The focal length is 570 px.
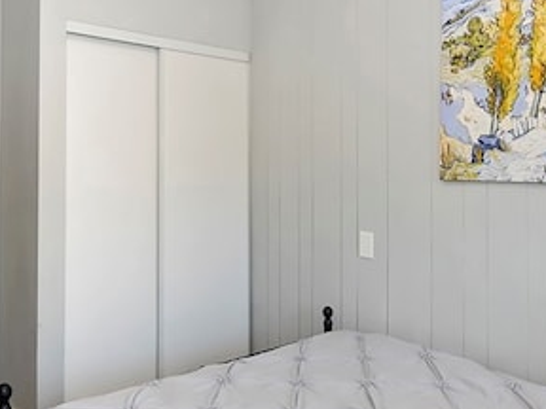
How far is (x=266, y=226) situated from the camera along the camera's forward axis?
132 inches

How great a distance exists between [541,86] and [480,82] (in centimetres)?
24

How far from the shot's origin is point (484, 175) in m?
2.24

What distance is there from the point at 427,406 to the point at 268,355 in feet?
2.23

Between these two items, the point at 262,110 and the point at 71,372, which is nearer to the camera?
the point at 71,372

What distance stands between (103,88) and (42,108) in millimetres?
350

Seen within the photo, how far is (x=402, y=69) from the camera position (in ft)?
8.33

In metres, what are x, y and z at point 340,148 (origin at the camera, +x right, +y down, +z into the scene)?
(0.34, -0.29, 2.85)

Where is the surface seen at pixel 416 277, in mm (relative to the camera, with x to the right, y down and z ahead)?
(632, 318, 2539)

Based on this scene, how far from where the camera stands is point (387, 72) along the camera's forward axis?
2.61m

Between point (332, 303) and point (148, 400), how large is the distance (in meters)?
1.34

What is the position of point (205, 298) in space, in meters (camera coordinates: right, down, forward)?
(-0.39, 0.53, 3.29)

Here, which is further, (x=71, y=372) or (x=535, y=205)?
(x=71, y=372)

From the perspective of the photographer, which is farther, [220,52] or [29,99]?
[220,52]

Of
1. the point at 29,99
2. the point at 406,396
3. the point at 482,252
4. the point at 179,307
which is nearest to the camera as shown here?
the point at 406,396

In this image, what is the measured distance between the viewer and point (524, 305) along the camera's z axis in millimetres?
2172

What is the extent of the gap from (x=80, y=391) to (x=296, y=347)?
3.91 ft

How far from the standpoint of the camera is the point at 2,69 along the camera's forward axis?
9.86 ft

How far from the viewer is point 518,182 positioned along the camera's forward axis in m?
2.15

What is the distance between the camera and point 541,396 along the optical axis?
1875 millimetres

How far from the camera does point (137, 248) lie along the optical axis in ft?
10.00

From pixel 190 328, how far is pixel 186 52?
1.55 m

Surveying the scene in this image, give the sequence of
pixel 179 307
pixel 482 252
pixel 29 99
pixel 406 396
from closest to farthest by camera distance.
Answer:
pixel 406 396
pixel 482 252
pixel 29 99
pixel 179 307
